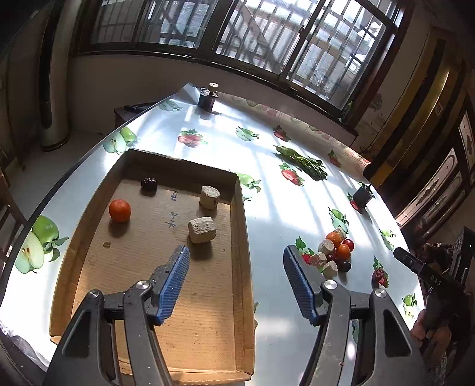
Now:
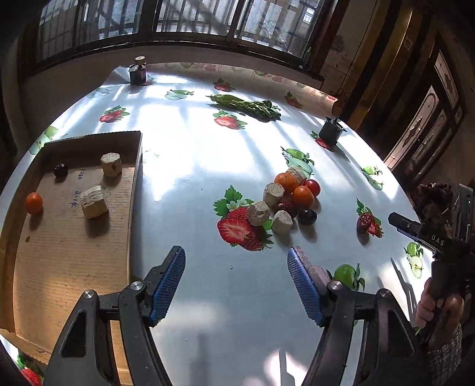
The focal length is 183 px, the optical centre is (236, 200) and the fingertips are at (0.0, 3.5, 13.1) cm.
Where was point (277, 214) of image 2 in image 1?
[329, 263]
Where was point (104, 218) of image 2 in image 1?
[208, 246]
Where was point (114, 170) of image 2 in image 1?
[214, 204]
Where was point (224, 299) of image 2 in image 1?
[296, 317]
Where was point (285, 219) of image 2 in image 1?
[334, 267]
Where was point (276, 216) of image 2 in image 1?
[328, 264]
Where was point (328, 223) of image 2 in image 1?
[354, 272]
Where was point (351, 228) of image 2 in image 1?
[368, 278]
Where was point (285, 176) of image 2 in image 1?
[334, 235]
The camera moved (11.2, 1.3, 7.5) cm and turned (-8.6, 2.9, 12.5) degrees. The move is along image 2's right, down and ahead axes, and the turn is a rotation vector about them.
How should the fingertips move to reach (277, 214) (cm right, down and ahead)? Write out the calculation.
Match in image 1: (329, 263)
Lens distortion: too large to triangulate
Depth ≈ 21.4 cm
Right of the camera ≈ 4.9 cm
Down from the camera ≈ 1.8 cm
Offset = (right, down, depth) − fingertips = (4.9, 1.8, 21.4) − (0.0, 3.5, 13.1) = (4.9, -1.7, 8.3) cm
Would the fingertips close on that exact spot? no
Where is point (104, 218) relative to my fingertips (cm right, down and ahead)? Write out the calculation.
Match in image 1: (208, 246)
Lens distortion: too large to triangulate
Depth ≈ 17.1 cm
Right of the camera ≈ -15.4 cm
Down from the camera ≈ 2.2 cm
Offset = (right, down, depth) − fingertips = (-15.4, 2.2, 17.1) − (0.0, 3.5, 13.1) = (-15.4, -1.3, 4.0) cm
Would the fingertips close on that exact spot? no
